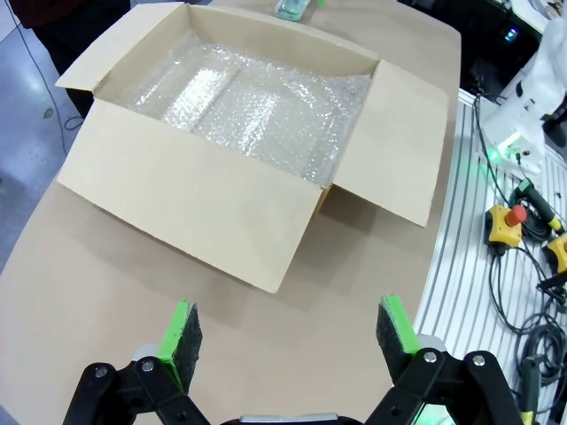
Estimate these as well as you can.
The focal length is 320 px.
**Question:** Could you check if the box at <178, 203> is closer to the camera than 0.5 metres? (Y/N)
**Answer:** Y

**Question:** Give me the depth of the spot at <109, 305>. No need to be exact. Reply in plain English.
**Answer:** Its depth is about 0.37 metres.

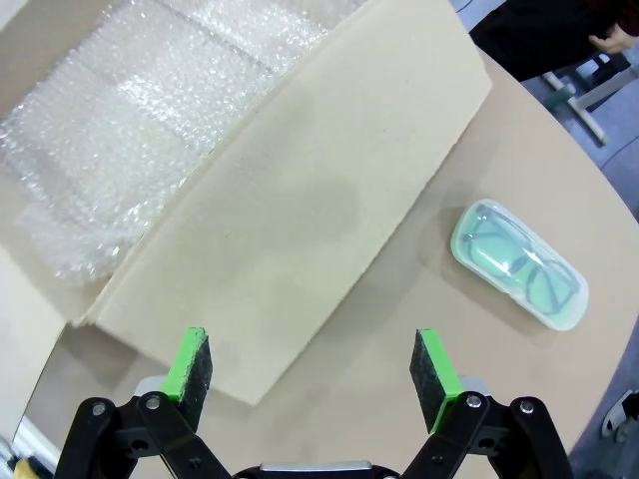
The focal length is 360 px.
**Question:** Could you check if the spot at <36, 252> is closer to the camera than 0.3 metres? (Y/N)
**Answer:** Y

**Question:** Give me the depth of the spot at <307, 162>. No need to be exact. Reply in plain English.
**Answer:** Its depth is about 0.21 metres.

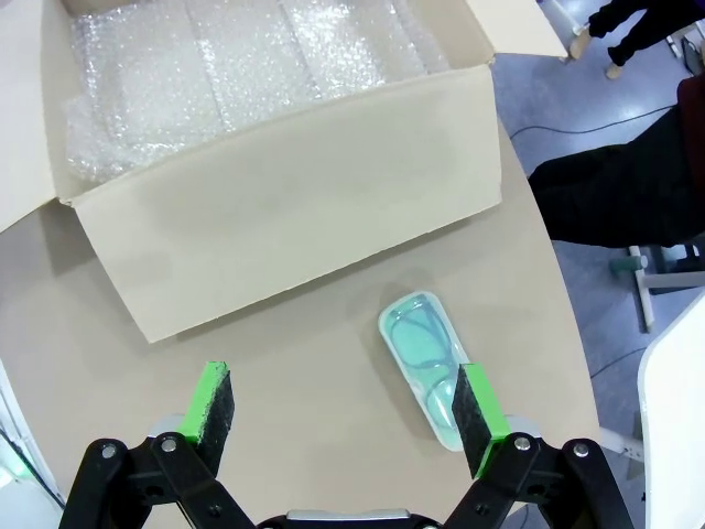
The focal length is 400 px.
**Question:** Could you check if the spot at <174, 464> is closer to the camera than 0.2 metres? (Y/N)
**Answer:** Y

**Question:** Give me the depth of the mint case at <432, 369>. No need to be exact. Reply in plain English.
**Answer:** Its depth is about 0.36 metres.

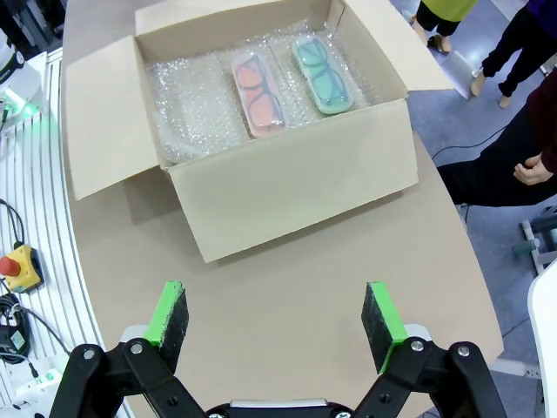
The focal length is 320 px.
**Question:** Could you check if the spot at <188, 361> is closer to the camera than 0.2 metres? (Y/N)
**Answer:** N

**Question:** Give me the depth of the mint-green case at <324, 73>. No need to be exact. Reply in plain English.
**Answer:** Its depth is about 0.49 metres.

